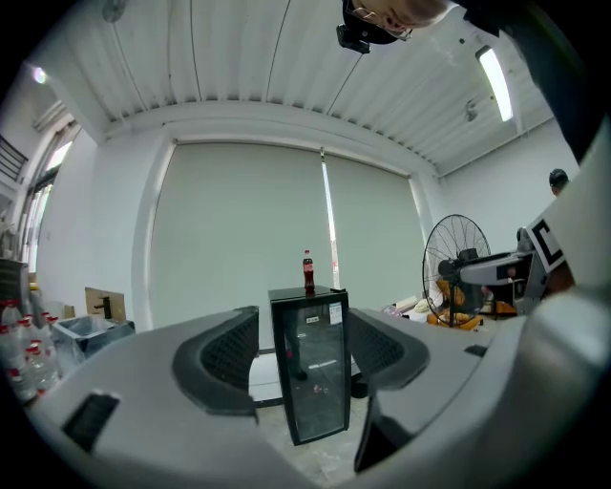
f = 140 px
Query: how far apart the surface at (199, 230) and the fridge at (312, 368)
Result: ~1.24 metres
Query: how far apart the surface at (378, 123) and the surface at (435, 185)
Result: ~1.85 metres
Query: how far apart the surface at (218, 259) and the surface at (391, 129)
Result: ~2.65 metres
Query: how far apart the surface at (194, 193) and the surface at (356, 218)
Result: ~1.64 metres
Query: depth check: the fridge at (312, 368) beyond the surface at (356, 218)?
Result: no
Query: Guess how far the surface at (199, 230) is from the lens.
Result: ~1.03 metres
